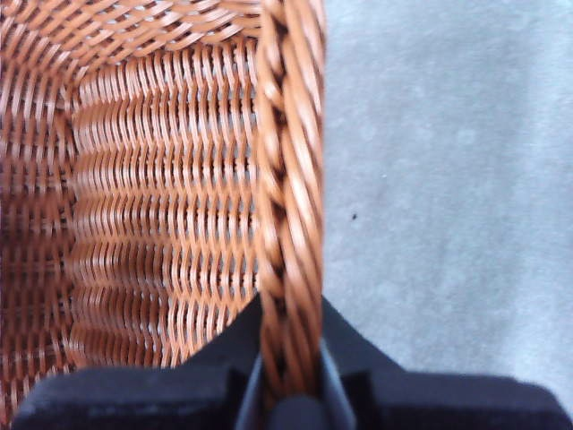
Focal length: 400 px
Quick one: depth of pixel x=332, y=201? 10.9 in.
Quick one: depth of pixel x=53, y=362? 8.9 in.
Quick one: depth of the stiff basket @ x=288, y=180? 3.6 in.
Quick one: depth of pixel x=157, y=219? 8.1 in.
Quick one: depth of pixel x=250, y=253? 7.1 in.
